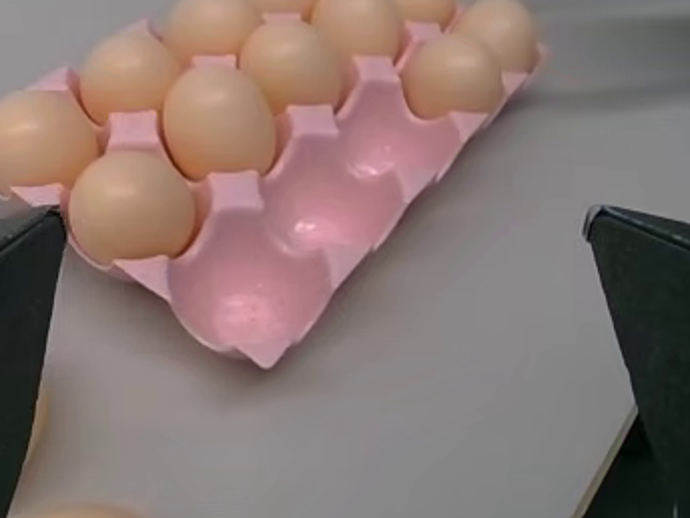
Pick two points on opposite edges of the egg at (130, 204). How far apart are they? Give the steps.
Actual span ≈ 3.3 cm
Endpoints: (124, 152), (137, 258)
Apparent span = √((137 − 124)² + (258 − 152)²) = 107 px
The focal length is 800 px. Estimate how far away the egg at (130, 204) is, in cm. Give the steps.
Depth = focal length × actual span ÷ apparent span = 800 × 3.3 ÷ 107 = 24.7 cm
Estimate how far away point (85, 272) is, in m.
0.264
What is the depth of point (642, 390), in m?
0.090
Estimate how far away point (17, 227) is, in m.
0.088
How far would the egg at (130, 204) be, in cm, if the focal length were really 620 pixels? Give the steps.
Depth = focal length × actual span ÷ apparent span = 620 × 3.3 ÷ 107 = 19.1 cm
